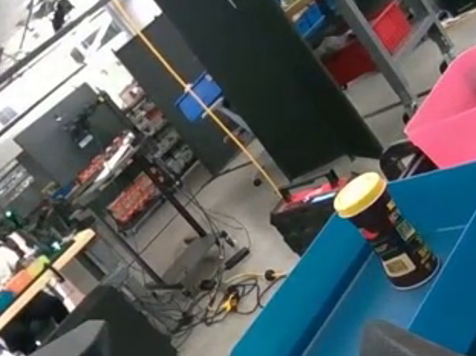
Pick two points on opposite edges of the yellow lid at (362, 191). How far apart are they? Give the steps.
Actual size: about 5.0 cm
Edges: (337, 213), (380, 176)
Size in pixels = sqrt((380 - 337)^2 + (213 - 176)^2) = 57 px
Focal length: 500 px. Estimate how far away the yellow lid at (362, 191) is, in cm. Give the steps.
Distance = focal length * actual size / size in pixels = 500 * 5.0 / 57 = 43.9 cm
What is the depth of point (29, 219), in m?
3.077
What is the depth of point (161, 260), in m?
4.176
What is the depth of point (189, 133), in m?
5.114
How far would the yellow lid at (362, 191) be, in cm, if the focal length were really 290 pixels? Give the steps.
Distance = focal length * actual size / size in pixels = 290 * 5.0 / 57 = 25.4 cm
